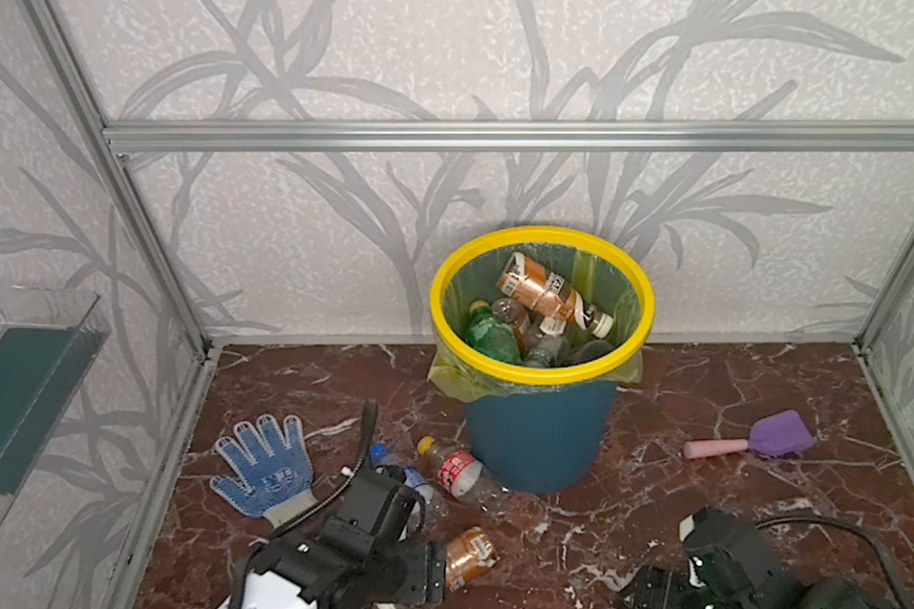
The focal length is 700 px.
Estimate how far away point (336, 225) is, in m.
1.108
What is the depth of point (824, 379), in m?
1.194
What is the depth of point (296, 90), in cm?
94.4
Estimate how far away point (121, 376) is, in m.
1.059
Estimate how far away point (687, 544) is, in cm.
65.1
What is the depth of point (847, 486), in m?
1.053
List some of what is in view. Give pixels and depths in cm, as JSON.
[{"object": "purple pink toy scoop", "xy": [777, 435], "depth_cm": 110.3}]
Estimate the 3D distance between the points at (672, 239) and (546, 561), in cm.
55.5
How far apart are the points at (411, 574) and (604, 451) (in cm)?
44.2
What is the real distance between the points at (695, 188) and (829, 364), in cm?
40.9
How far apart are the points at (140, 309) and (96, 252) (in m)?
0.141
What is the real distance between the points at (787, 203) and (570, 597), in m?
0.682
